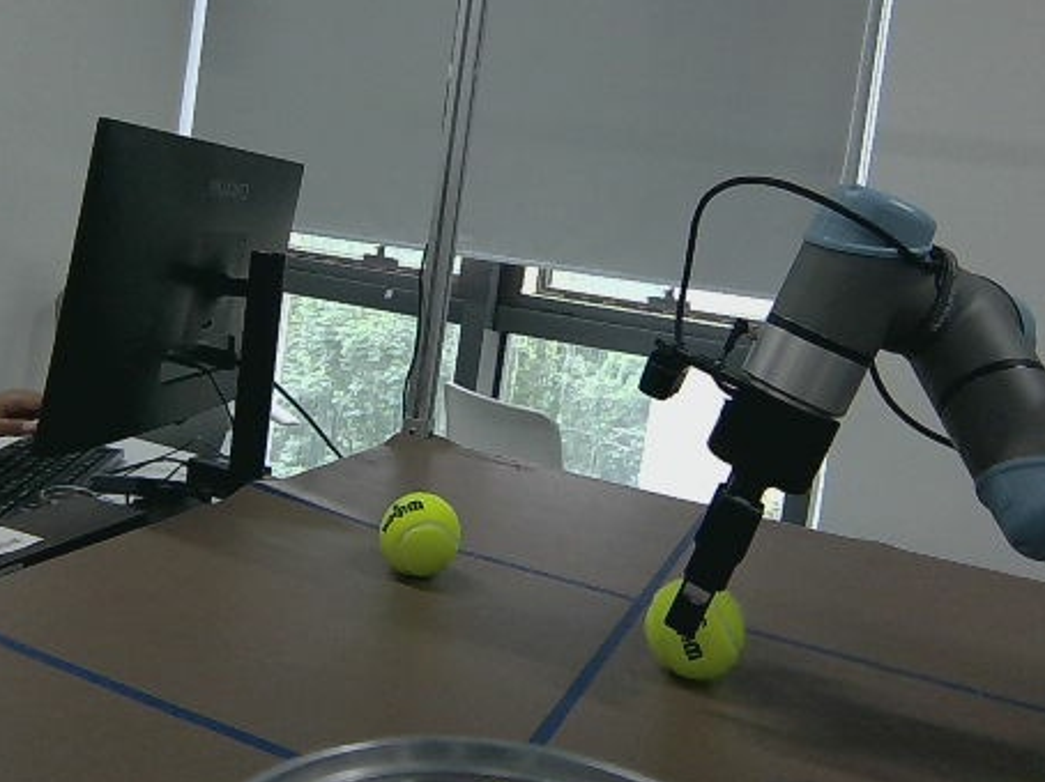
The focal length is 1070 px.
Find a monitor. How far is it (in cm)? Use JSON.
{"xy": [171, 302], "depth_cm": 113.1}
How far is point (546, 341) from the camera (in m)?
2.805
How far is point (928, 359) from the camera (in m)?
0.711
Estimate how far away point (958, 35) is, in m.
2.206
